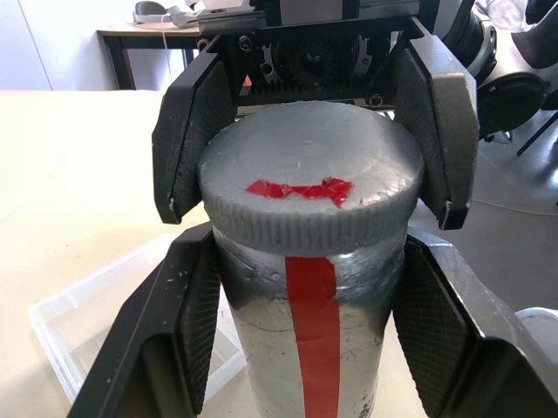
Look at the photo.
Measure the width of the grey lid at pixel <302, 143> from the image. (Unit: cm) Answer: about 4.2 cm
